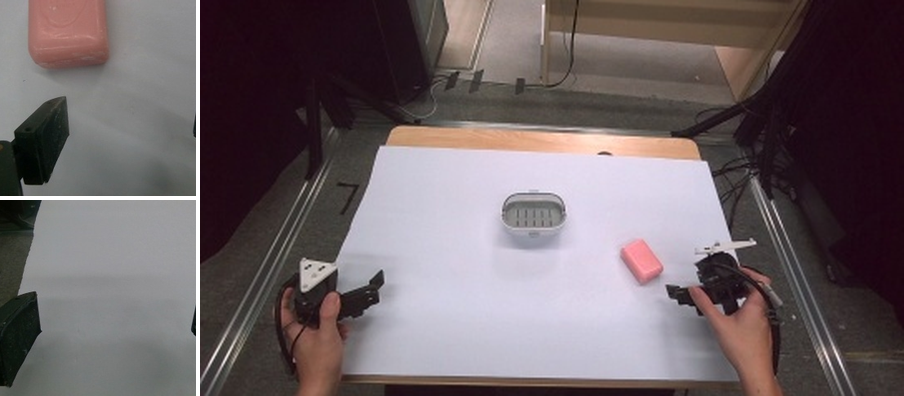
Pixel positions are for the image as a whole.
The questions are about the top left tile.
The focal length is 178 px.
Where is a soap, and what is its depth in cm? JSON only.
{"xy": [67, 32], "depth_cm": 11.1}
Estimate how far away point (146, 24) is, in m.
0.137
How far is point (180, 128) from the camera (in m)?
0.122
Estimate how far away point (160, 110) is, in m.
0.125
